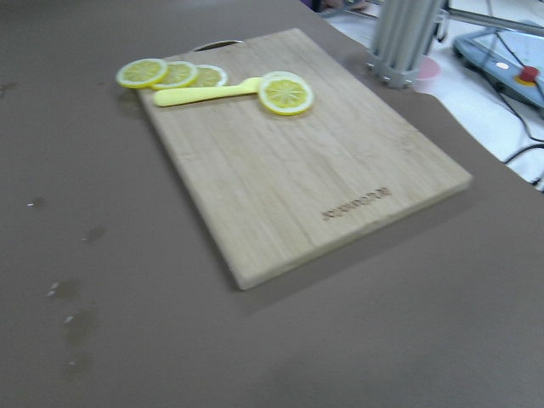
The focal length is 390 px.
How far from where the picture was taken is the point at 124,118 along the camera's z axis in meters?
0.434

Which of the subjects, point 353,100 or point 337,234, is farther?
point 353,100

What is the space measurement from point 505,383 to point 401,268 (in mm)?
103

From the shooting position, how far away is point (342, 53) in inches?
21.09

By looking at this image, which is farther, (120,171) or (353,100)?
(353,100)

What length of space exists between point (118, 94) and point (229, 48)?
0.151 meters

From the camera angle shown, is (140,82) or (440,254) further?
(140,82)

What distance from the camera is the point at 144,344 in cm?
27.3

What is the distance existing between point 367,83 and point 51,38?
1.425 ft

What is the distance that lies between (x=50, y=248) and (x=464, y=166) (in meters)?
0.390

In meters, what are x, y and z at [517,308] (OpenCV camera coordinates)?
(0.187, 0.081, 0.300)

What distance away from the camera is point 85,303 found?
0.291m

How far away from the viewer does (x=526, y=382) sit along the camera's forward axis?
0.872ft

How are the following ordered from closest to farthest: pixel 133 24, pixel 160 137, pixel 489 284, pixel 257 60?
pixel 489 284, pixel 160 137, pixel 257 60, pixel 133 24

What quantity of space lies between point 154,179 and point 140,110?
0.372ft

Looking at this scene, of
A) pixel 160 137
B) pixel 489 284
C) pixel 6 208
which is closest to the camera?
pixel 489 284

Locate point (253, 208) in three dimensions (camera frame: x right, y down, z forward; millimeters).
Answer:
(-16, 5, 335)

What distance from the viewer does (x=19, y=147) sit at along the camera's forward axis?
1.302ft

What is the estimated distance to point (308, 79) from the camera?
467mm

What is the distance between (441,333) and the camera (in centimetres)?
28.6

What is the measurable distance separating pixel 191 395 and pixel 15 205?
235 mm

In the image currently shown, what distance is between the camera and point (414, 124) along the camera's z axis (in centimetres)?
43.7

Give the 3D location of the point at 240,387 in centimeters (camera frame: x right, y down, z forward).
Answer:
(-2.1, 12.1, 25.7)
